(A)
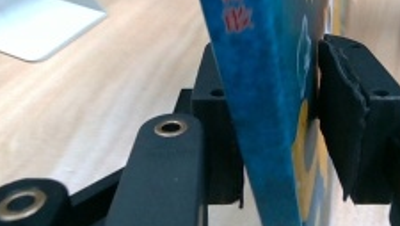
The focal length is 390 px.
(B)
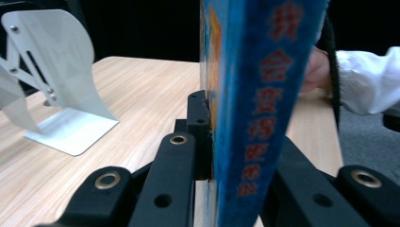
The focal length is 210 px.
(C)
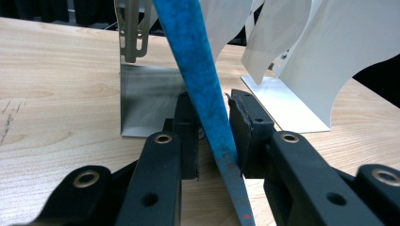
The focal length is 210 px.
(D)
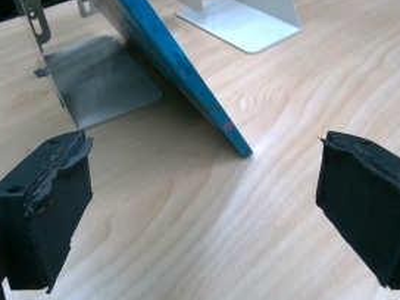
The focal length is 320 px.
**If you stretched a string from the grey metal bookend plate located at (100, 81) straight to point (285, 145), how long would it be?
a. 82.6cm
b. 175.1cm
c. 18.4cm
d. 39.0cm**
c

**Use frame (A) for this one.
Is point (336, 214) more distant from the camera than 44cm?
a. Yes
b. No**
b

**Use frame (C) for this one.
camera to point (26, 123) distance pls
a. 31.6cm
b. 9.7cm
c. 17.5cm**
c

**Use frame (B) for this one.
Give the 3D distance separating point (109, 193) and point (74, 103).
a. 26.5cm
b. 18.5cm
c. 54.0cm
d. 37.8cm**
d

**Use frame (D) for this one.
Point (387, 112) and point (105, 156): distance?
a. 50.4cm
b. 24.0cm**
b

